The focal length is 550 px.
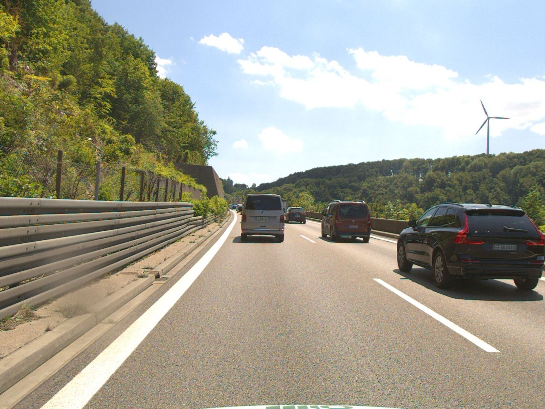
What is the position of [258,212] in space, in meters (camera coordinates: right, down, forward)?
(-0.60, 0.31, 22.52)

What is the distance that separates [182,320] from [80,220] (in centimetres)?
237

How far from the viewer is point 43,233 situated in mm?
7065

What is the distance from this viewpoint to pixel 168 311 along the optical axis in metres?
7.98

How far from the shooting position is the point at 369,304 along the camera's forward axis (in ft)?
28.3

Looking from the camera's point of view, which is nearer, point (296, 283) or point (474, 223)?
point (474, 223)

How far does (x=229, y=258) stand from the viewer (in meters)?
15.6

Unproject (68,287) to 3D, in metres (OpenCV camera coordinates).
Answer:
(-2.98, 1.16, 8.11)

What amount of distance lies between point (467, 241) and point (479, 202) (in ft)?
4.16

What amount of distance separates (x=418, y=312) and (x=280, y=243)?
14344 millimetres

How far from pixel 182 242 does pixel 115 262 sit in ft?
29.8

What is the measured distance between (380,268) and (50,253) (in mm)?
8761

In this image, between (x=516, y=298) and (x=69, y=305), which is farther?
(x=516, y=298)

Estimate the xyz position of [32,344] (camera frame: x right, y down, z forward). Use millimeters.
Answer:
(-2394, 1334, 5538)

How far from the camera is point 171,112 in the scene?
3048 inches

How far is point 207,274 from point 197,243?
7.50 m

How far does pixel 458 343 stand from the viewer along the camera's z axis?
6284mm

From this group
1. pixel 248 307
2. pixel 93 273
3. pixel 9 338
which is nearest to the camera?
pixel 9 338

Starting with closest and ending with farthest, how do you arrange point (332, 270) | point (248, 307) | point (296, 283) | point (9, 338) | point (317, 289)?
point (9, 338)
point (248, 307)
point (317, 289)
point (296, 283)
point (332, 270)

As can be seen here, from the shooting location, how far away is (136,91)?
208 feet

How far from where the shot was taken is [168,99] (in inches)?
3073

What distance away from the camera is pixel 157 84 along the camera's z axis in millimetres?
72153

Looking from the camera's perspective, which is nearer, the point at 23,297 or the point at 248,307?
the point at 23,297
